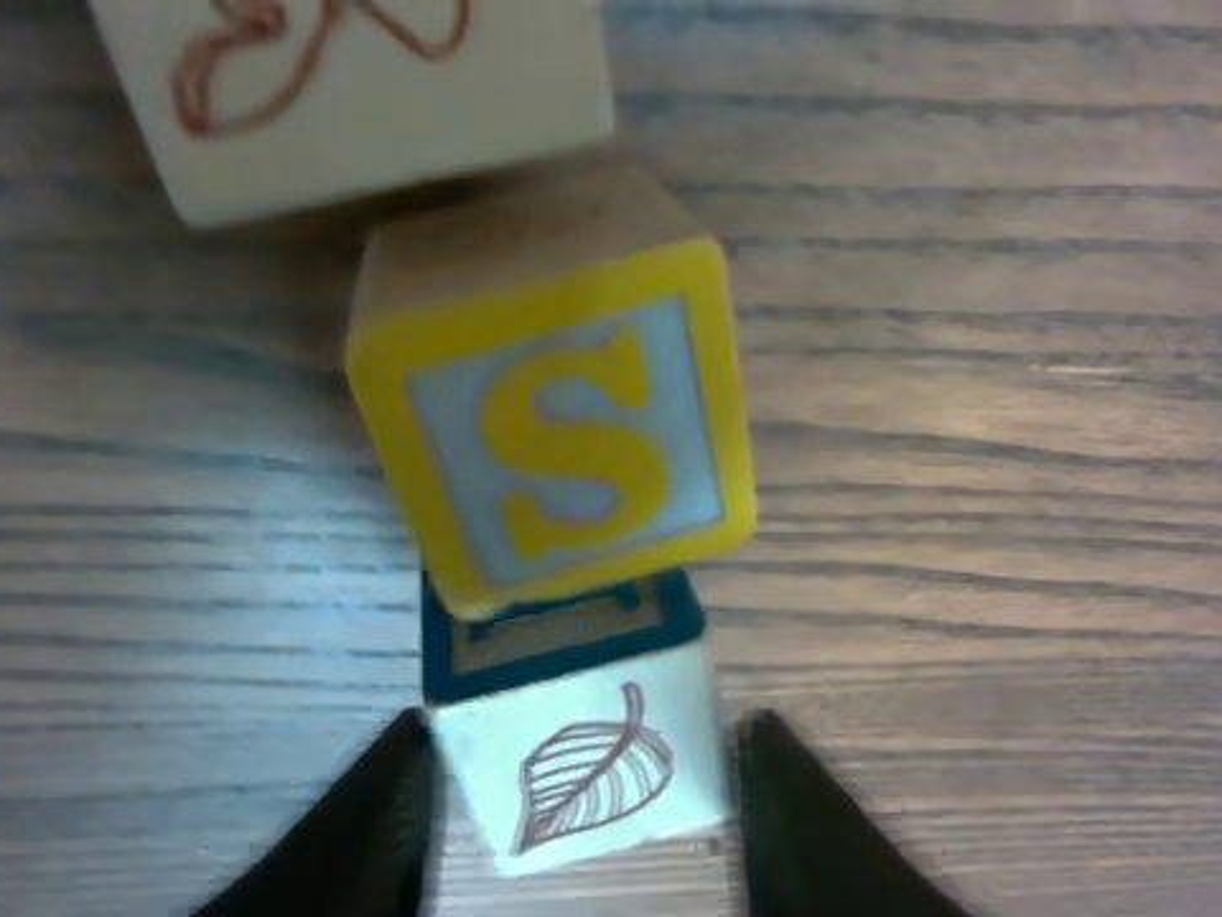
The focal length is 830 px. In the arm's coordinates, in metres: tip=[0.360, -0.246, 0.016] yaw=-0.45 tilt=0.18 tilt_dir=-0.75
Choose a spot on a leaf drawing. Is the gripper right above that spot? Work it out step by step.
Leaf drawing: pixel (581, 767)
Going straight down, the gripper lands at: (570, 752)
Gap right in the picture ≈ 0.000 m
Gap up in the picture ≈ 0.004 m
Picture right, in the arm's axes = (cos(yaw), sin(yaw)) = (cos(-0.45), sin(-0.45)) = (0.900, -0.435)
Picture up, in the arm's axes = (-sin(yaw), cos(yaw)) = (0.435, 0.900)
Move = gap right × picture right + gap up × picture up = 0.000 × (0.900, -0.435) + 0.004 × (0.435, 0.900) = (0.002, 0.004) m
Goal = tip + move = (0.360, -0.246) + (0.002, 0.004) = (0.362, -0.242) m
Length of the move = √(0.002² + 0.004²) = 0.004 m
Lined up (within 0.02 m)? 0.004 < 0.02, so yes
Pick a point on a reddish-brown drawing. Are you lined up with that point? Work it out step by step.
Reddish-brown drawing: pixel (192, 92)
Going straight down, the gripper lands at: (570, 752)
Gap right in the picture ≈ -0.025 m
Gap up in the picture ≈ 0.070 m
Picture right, in the arm's axes = (cos(yaw), sin(yaw)) = (cos(-0.45), sin(-0.45)) = (0.900, -0.435)
Picture up, in the arm's axes = (-sin(yaw), cos(yaw)) = (0.435, 0.900)
Move = gap right × picture right + gap up × picture up = -0.025 × (0.900, -0.435) + 0.070 × (0.435, 0.900) = (0.008, 0.074) m
Goal = tip + move = (0.360, -0.246) + (0.008, 0.074) = (0.368, -0.172) m
Length of the move = √(0.008² + 0.074²) = 0.074 m
Lined up (within 0.02 m)? 0.074 ≥ 0.02, so no
